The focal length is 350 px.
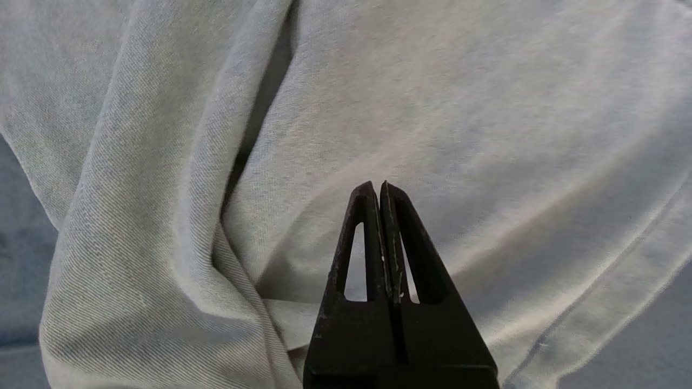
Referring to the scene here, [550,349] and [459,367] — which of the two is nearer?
[459,367]

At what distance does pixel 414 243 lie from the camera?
0.10 meters

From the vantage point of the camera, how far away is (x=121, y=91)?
15.4 cm

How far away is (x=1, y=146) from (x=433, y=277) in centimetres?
28.1

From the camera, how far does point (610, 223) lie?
0.594 feet

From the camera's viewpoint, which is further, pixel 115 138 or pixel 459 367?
pixel 115 138

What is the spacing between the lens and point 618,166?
178 millimetres

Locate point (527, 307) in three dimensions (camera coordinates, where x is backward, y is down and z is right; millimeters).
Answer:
(-181, 58, 94)

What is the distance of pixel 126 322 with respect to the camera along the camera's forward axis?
0.16 metres

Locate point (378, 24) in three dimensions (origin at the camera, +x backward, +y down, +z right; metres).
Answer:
(-0.172, -0.086, 0.015)

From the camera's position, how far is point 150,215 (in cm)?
16.3

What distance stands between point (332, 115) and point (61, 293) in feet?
0.48

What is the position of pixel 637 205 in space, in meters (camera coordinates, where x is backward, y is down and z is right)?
(-0.181, 0.005, 0.152)

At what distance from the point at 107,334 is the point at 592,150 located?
0.816ft

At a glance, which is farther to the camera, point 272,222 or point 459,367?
point 272,222

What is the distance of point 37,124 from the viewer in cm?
21.2

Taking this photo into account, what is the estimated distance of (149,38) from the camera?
15.3 cm

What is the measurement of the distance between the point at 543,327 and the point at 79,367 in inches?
8.71

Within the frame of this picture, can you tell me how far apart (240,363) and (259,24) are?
165 millimetres

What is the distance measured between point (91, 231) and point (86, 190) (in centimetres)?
1.8

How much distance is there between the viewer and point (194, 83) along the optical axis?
0.548ft
